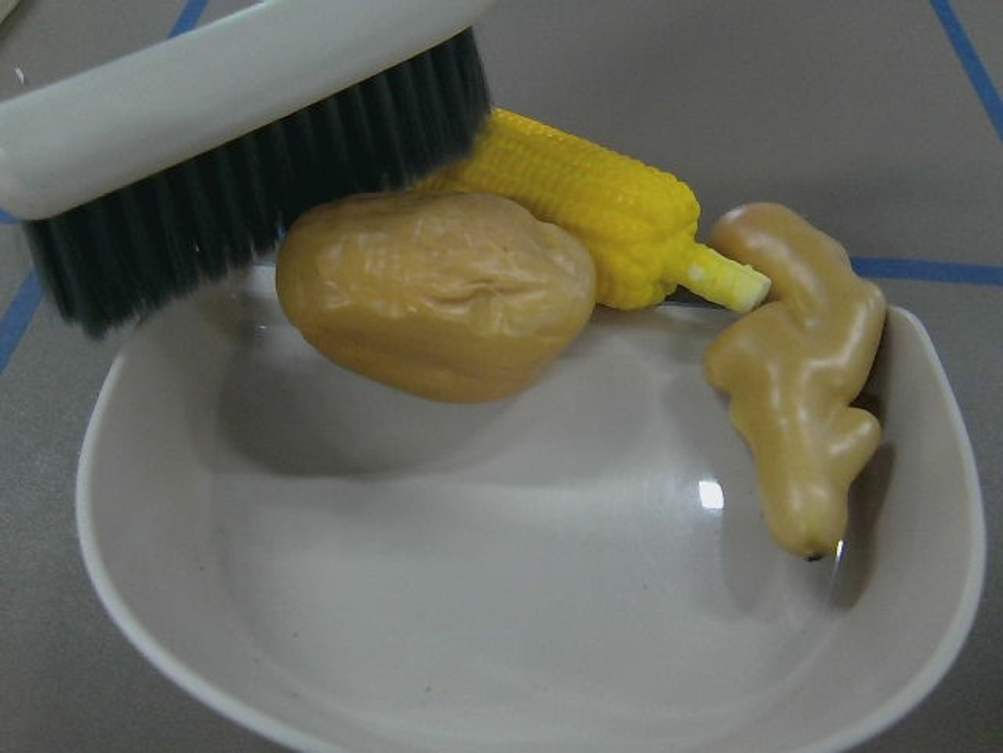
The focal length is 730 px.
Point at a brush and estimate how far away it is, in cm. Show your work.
Pixel: (159, 228)
Edges: (31, 246), (467, 27)
Apparent size = √((467 - 31)² + (246 - 27)²) = 488 px
Actual size ≈ 12.6 cm
Depth = focal length · actual size / apparent size = 730 · 12.6 / 488 = 18.8 cm
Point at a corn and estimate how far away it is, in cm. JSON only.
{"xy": [632, 212], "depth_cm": 23.6}
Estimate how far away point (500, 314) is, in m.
0.202
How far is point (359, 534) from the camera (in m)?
0.215
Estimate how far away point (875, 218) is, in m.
0.296
